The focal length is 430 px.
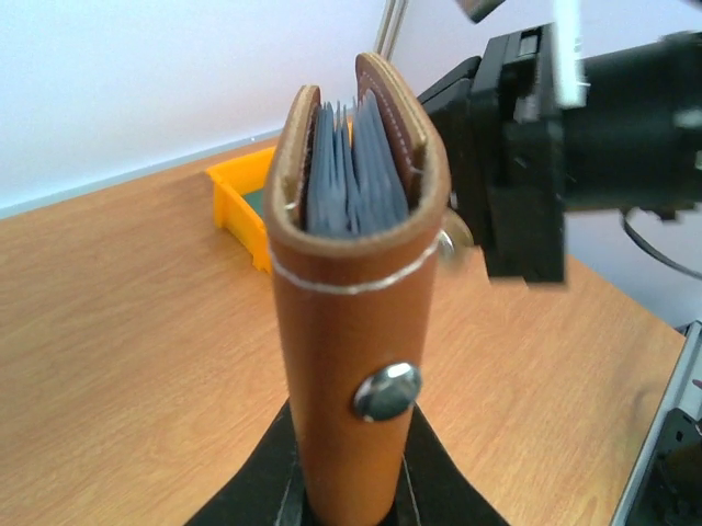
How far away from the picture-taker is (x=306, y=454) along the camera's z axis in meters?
0.058

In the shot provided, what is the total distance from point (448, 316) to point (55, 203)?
53.2cm

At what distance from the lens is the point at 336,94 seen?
33.93 inches

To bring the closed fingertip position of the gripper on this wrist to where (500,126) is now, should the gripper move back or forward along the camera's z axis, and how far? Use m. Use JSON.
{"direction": "forward", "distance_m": 0.043}

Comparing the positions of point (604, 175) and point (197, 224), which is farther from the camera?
point (197, 224)

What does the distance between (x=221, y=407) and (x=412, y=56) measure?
0.718m

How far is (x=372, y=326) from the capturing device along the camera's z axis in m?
0.043

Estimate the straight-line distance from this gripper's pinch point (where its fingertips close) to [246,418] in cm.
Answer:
36.3

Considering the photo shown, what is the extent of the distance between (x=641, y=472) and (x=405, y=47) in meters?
0.772

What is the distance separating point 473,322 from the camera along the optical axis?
57.3 cm

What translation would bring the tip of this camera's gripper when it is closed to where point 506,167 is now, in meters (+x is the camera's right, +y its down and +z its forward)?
(0.050, -0.063, 0.040)

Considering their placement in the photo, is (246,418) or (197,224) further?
(197,224)

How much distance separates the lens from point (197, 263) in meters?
0.537

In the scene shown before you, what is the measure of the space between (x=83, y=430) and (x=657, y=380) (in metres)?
0.688

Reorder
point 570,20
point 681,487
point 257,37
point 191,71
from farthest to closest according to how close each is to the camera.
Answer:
point 257,37
point 191,71
point 681,487
point 570,20

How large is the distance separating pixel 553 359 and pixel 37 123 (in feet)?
2.312

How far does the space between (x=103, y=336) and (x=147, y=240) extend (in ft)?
0.472

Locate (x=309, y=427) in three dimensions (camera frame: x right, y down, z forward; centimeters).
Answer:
(-0.5, 2.1, 5.3)

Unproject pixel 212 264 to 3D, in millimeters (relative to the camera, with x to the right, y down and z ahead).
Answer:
(-170, 6, 541)

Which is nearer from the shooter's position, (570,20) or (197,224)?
(570,20)

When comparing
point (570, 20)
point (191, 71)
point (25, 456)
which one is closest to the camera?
point (570, 20)

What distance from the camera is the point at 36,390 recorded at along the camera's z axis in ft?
1.297

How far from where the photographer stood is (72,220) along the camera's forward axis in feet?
1.760

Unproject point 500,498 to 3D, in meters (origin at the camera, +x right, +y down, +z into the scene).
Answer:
(0.153, 0.238, 0.425)

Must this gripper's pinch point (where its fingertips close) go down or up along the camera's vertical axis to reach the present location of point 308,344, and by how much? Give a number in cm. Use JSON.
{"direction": "up", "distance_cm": 2.5}

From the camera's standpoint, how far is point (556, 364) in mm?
557

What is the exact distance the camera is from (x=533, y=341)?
0.575 meters
